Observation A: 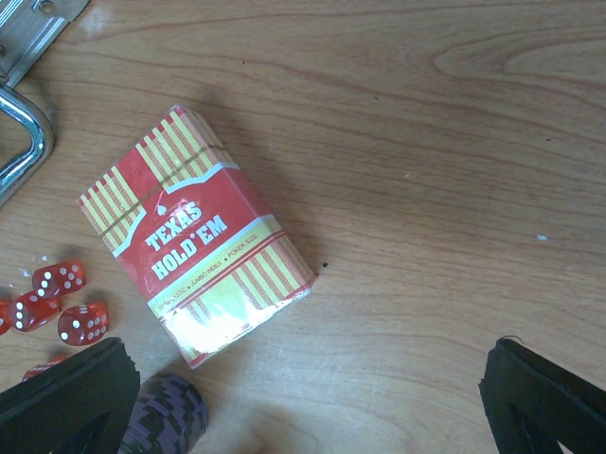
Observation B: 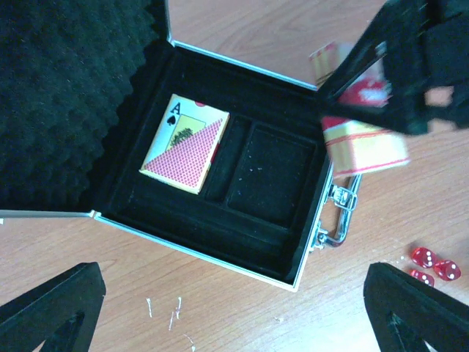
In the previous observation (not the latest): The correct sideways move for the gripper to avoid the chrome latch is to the right.
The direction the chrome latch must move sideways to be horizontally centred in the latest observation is left.
